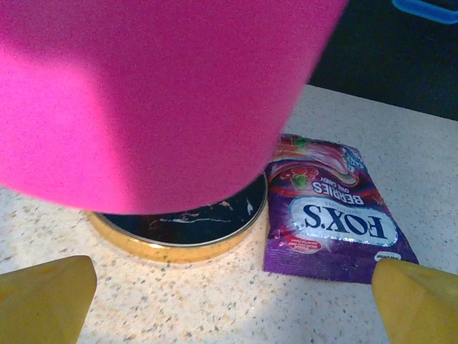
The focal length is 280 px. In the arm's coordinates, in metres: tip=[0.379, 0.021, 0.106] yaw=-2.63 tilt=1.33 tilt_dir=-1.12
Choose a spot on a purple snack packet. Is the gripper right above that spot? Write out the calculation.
Purple snack packet: pixel (334, 227)
Where the gripper would land: below the image
Gap right in the image ≈ 0.100 m
Gap up in the image ≈ 0.088 m
Image right, in the arm's axes = (cos(yaw), sin(yaw)) = (cos(-2.63), sin(-2.63)) = (-0.872, -0.490)
Image up, in the arm's axes = (-sin(yaw), cos(yaw)) = (0.490, -0.872)
Move = gap right × image right + gap up × image up = 0.100 × (-0.872, -0.490) + 0.088 × (0.490, -0.872) = (-0.044, -0.126) m
Target = tip + move = (0.379, 0.021) + (-0.044, -0.126) = (0.335, -0.105) m
Distance to move = √((-0.044)² + (-0.126)²) = 0.133 m
Lined up (within 0.02 m)? 0.133 ≥ 0.02, so no
